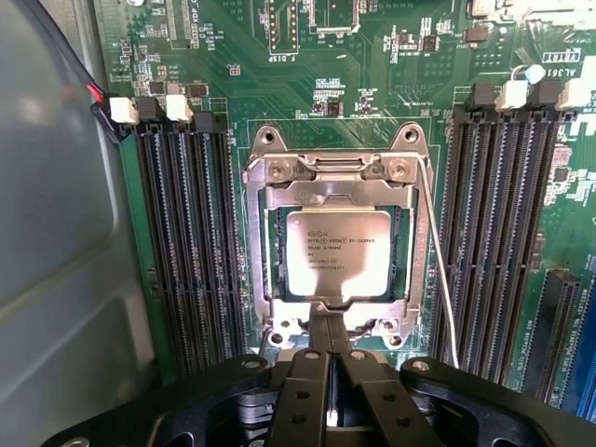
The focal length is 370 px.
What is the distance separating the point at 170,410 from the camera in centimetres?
8.1

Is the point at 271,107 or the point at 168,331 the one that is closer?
the point at 271,107

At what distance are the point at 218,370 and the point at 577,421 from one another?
84 millimetres

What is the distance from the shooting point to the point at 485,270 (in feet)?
0.51

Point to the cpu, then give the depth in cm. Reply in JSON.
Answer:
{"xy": [339, 252], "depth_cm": 15.2}

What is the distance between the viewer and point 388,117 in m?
0.14

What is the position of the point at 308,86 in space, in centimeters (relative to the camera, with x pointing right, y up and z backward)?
(0.4, 5.4, -13.9)

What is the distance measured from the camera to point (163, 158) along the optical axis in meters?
0.15

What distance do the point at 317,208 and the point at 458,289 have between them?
0.07 m

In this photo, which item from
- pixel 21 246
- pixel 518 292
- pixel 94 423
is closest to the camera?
pixel 94 423

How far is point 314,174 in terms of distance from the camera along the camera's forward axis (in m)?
0.14

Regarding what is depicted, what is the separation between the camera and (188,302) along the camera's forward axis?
17.1 centimetres

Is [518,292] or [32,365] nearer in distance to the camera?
[32,365]

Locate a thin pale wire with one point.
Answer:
(443, 280)

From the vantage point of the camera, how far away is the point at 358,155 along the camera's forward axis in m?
0.14

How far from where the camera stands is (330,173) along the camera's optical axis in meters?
0.14

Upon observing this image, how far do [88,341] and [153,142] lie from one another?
0.266 feet

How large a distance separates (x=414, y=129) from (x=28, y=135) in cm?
13.1

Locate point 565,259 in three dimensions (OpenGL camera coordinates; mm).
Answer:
(115, -14, -155)
